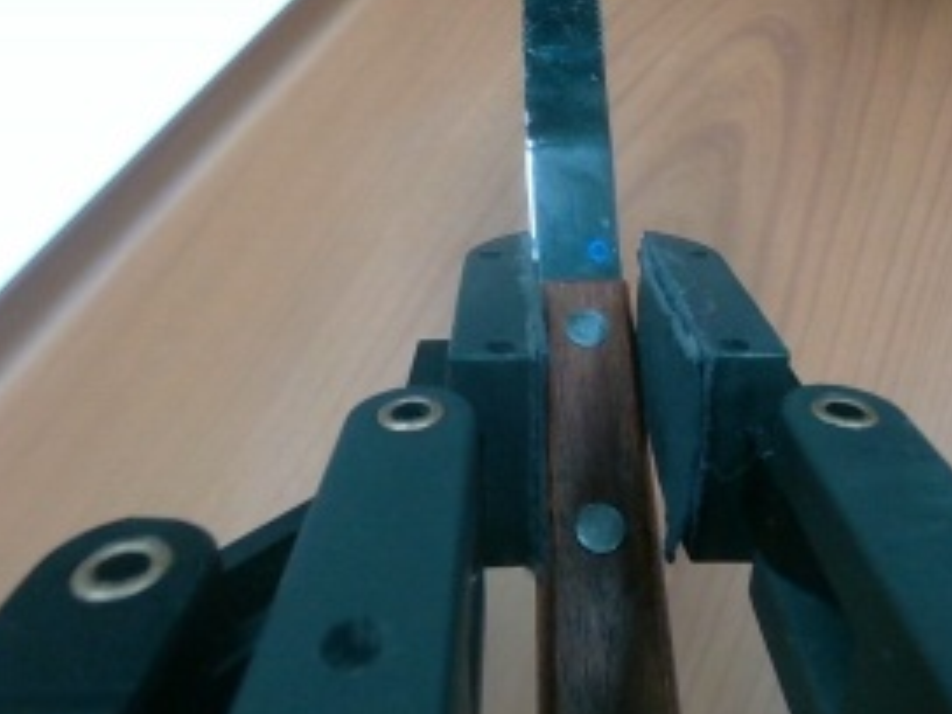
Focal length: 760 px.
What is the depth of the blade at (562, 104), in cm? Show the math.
Real span: about 1.3 cm
Endpoints: (528, 108), (608, 101)
Apparent span = sqrt((608 - 528)^2 + (108 - 101)^2) = 80 px
Depth = focal length * real span / apparent span = 760 * 1.3 / 80 = 12.3 cm
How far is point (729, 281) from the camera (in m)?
0.098
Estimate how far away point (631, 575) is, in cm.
8.6
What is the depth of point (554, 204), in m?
0.112
